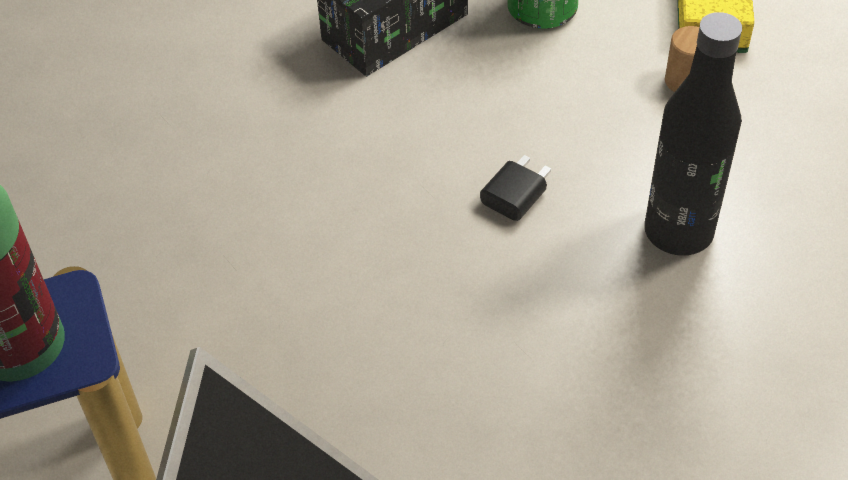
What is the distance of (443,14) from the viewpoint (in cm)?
127.1

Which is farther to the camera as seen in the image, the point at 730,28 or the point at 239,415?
the point at 730,28

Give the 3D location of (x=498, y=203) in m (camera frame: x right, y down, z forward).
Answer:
(0.064, -0.031, 1.130)

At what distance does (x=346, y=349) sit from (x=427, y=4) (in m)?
0.368

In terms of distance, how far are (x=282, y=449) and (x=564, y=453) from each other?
9.13 inches

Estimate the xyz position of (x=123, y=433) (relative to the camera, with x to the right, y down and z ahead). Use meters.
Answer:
(-0.200, 0.129, 0.877)

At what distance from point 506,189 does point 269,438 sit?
35.7 centimetres

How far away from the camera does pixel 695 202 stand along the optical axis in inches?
41.49

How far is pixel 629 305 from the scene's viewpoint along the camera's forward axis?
1078mm

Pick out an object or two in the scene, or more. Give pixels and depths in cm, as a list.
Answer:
- bottle (696, 144): 100.2 cm

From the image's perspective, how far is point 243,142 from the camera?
120.1 cm

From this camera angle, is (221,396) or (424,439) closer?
(221,396)

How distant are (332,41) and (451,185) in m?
0.208

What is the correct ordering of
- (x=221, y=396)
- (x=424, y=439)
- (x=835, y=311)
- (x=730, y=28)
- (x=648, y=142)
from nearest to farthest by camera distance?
(x=221, y=396) < (x=730, y=28) < (x=424, y=439) < (x=835, y=311) < (x=648, y=142)

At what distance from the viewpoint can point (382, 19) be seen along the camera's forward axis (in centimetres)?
121.2

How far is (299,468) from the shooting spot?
35.02 inches

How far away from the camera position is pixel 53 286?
0.879 meters

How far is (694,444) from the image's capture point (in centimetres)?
99.7
